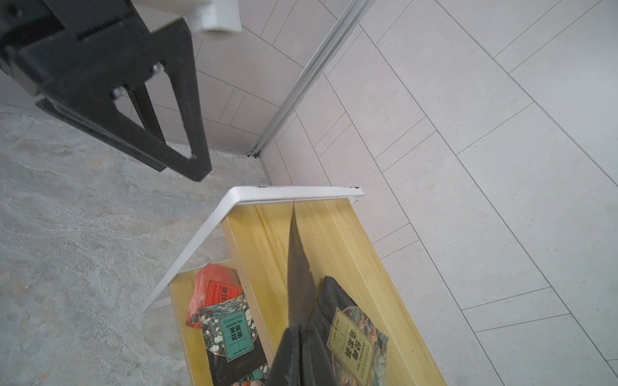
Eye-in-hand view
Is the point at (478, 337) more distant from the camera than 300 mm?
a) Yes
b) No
a)
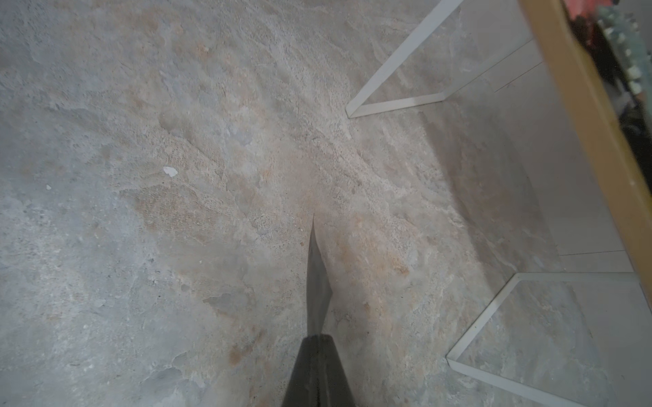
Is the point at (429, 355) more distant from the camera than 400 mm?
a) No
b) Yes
a)
